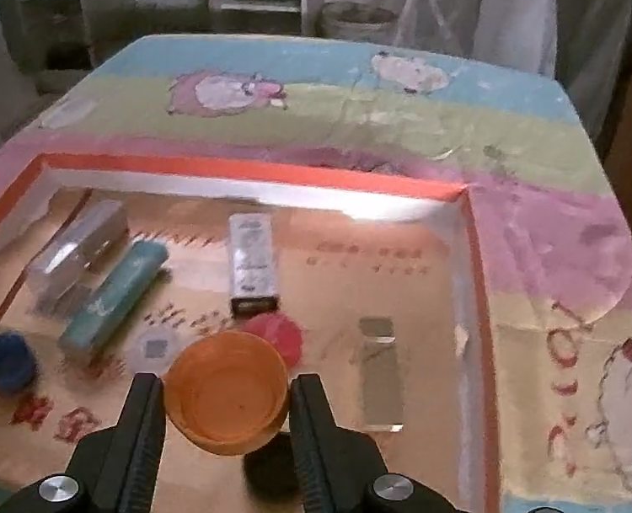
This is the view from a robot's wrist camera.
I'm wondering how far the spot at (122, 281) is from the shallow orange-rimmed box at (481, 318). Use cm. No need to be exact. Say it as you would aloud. Nineteen centimetres.
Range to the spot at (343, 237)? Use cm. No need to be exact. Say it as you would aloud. Thirty-two centimetres.
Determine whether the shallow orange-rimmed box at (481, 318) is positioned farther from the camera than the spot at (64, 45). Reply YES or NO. NO.
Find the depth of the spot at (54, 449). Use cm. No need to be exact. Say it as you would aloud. Twenty-one centimetres.
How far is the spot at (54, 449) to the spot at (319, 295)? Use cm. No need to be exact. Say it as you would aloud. Sixteen centimetres.
